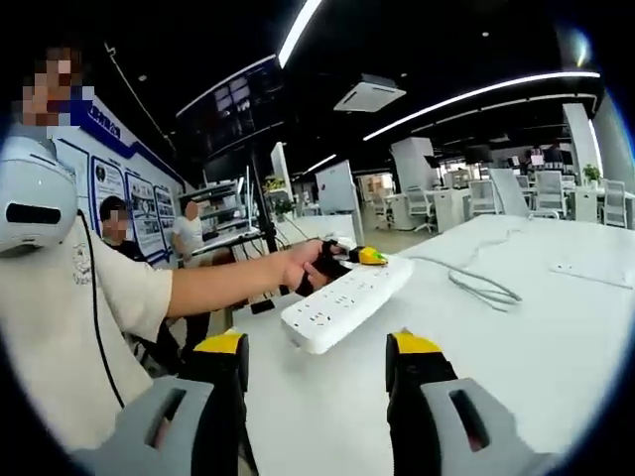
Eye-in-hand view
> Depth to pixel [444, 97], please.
approximately 2.87 metres
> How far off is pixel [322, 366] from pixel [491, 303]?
approximately 0.29 metres
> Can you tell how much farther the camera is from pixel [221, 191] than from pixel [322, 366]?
approximately 4.36 metres
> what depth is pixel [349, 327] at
approximately 0.22 metres
